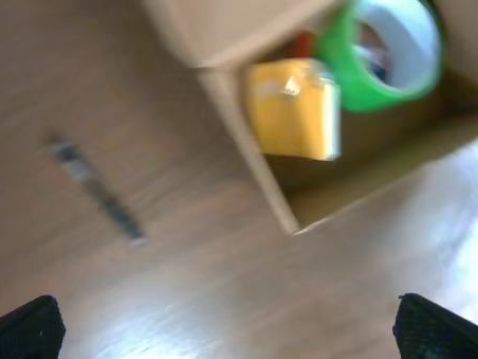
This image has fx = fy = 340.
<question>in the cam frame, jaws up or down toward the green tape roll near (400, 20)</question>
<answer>Up.</answer>
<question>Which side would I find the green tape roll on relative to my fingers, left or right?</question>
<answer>Right.</answer>
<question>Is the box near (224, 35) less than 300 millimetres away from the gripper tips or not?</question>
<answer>Yes.</answer>
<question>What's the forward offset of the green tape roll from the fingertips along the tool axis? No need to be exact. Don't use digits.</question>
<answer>Two hundred forty-nine millimetres.</answer>
